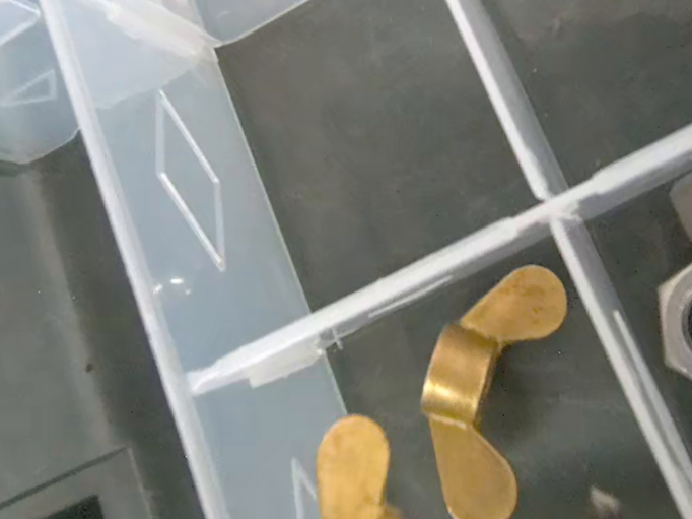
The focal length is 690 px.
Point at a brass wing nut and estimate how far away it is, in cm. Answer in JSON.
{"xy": [525, 307], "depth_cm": 13.9}
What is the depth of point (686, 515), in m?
0.090
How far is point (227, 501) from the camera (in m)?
0.104
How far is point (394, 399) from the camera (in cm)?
15.3
